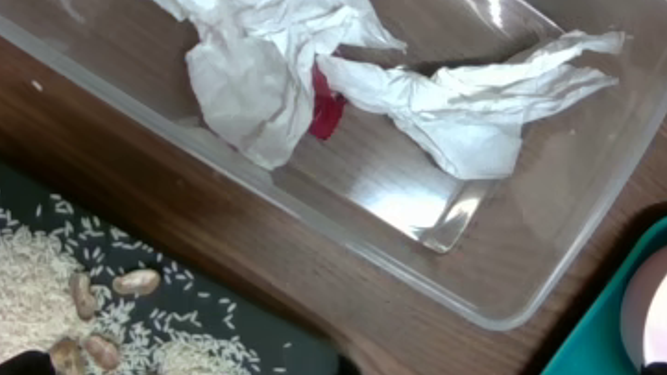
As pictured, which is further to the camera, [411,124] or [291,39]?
[411,124]

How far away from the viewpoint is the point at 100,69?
0.341 m

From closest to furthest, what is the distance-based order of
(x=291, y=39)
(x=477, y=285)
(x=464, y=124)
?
(x=291, y=39), (x=464, y=124), (x=477, y=285)

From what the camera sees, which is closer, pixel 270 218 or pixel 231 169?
pixel 231 169

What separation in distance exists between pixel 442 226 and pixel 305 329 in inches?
4.07

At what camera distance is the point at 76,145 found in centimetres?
34.2

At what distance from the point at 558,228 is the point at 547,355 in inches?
3.24

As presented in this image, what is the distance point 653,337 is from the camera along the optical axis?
37.7 cm

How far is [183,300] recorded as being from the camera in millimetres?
350

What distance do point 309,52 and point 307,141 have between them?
0.203 feet

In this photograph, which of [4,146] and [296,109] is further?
[4,146]

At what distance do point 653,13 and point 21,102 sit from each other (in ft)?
1.093

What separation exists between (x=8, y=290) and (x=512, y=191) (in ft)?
0.980

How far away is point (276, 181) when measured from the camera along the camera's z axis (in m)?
0.351

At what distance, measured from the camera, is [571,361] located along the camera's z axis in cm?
38.0

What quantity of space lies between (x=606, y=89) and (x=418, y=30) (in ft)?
0.365

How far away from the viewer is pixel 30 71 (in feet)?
1.103

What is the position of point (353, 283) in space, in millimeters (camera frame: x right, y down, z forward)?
(12, 58, 364)

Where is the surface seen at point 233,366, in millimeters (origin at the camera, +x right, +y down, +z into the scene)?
(-58, 105, 356)

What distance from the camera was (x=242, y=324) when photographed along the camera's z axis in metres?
0.355

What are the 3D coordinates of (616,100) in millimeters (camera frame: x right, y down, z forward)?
(146, -45, 304)

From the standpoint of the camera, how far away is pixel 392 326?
369 millimetres

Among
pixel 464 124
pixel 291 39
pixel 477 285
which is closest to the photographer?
pixel 291 39
